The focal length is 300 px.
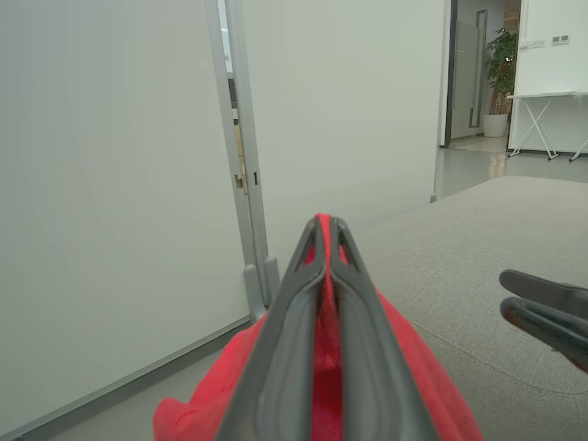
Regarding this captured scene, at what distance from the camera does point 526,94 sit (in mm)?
3190

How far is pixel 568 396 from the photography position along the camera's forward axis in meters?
0.313

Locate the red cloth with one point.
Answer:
(326, 361)

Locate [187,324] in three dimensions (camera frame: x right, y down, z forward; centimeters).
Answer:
(-27.9, 27.3, 81.8)

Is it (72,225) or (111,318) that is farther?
(111,318)

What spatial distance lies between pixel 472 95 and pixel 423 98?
4282 mm

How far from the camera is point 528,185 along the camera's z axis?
94.2 centimetres

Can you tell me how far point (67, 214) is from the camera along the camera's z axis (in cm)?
61.2

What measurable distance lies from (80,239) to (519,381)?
78.0cm

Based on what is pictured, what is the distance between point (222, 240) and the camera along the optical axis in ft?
2.701

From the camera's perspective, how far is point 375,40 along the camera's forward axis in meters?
0.977

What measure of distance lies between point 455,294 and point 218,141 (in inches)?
24.39

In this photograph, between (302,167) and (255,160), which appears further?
(302,167)

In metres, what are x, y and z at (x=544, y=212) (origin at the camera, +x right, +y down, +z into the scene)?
(0.642, -0.020, 0.710)

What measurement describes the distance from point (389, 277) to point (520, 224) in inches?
15.22

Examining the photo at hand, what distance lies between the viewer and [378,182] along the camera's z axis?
114.6 cm

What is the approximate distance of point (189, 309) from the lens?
0.813m

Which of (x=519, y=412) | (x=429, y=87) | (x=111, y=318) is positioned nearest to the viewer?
(x=519, y=412)
